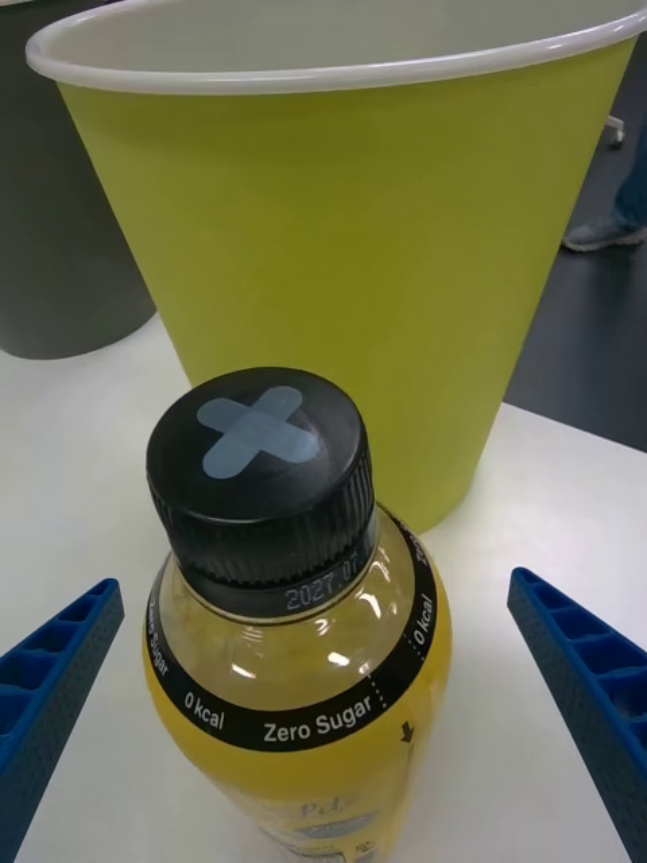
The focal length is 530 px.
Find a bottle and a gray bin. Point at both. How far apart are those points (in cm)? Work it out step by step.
Bottle: pixel (297, 642), depth ~ 8.2 cm
Gray bin: pixel (64, 267), depth ~ 38.7 cm
Difference across the image ~ 24.1 cm
Depth difference = 38.7 - 8.2 = 30.5 cm
Straight-line distance = sqrt(difference across the image**2 + depth difference**2) = sqrt(24.1**2 + 30.5**2) = 38.9 cm
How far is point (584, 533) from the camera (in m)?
0.290
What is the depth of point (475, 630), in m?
0.258
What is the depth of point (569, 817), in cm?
20.3
